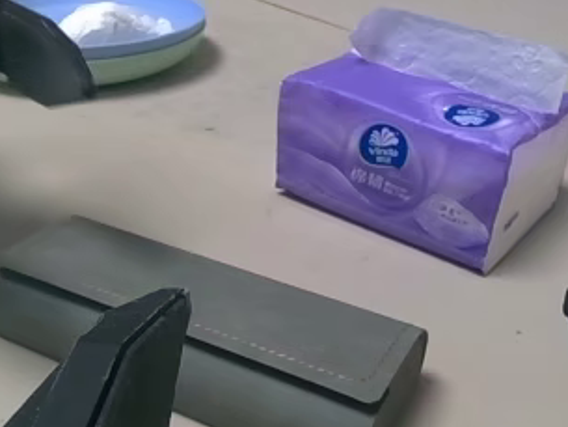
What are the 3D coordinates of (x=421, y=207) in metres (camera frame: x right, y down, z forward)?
(0.062, -0.002, 0.329)

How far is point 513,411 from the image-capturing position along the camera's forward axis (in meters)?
0.25

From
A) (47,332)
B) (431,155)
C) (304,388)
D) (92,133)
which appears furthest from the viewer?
(92,133)

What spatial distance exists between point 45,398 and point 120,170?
0.32m

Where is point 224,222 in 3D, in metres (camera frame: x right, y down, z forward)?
(-0.029, 0.005, 0.358)

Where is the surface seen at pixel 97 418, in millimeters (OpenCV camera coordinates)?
(-23, 25, 89)

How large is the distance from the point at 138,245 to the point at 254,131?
7.41 inches

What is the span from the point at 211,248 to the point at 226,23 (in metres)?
0.38

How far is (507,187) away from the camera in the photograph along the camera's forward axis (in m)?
0.31

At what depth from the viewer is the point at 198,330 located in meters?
0.24

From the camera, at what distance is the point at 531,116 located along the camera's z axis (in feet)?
1.05

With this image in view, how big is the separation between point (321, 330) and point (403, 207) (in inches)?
4.28

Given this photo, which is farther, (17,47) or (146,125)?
(146,125)

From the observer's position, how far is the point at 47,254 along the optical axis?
0.905ft

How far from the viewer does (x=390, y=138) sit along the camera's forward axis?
329mm

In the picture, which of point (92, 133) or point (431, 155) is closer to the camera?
point (431, 155)

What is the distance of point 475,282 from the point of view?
1.056 ft

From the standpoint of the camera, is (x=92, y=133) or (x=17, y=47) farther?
(x=92, y=133)

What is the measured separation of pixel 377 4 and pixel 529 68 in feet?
1.49

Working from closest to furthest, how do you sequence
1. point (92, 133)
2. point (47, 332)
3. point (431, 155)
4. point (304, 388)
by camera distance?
point (304, 388) < point (47, 332) < point (431, 155) < point (92, 133)

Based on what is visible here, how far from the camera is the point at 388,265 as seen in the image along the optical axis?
329 mm

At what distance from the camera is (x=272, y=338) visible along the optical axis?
239 mm

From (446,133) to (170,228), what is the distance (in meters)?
0.14
